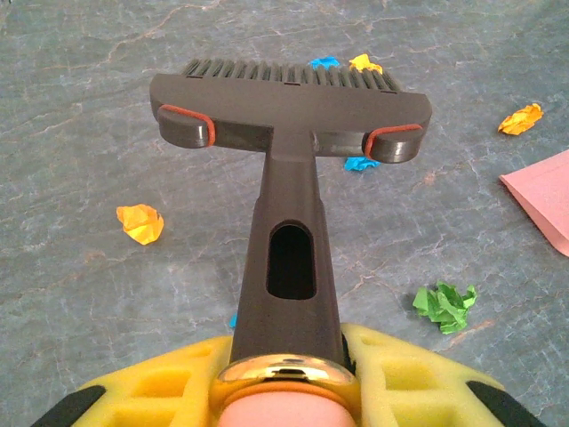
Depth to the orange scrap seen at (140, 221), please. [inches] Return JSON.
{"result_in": 13.7}
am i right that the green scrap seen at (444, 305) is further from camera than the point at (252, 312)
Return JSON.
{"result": true}
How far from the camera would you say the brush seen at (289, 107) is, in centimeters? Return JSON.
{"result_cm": 16.1}
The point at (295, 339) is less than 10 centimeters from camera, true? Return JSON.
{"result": true}
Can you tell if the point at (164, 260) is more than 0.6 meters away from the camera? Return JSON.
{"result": false}
